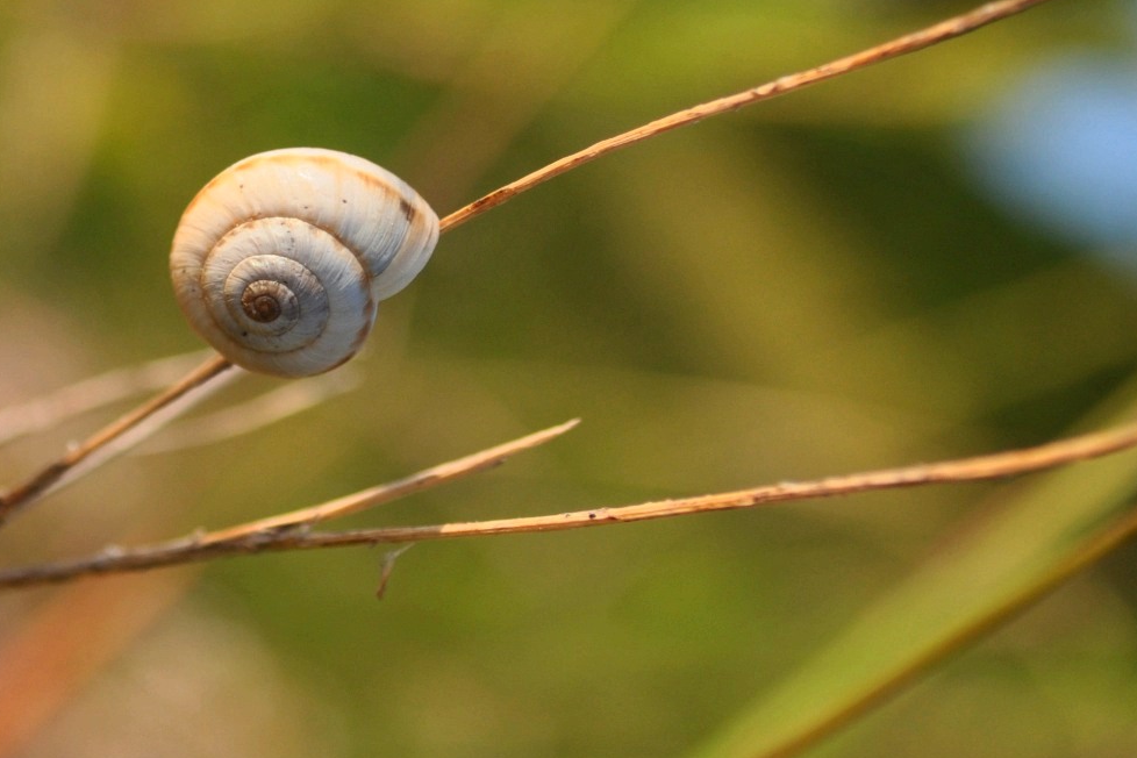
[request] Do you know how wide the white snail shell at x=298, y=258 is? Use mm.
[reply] 13 mm
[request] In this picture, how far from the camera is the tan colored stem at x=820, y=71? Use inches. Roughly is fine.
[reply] 3 in
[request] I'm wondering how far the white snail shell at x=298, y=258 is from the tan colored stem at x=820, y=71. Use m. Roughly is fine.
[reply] 0.03 m
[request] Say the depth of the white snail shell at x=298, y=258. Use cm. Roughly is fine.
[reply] 8 cm
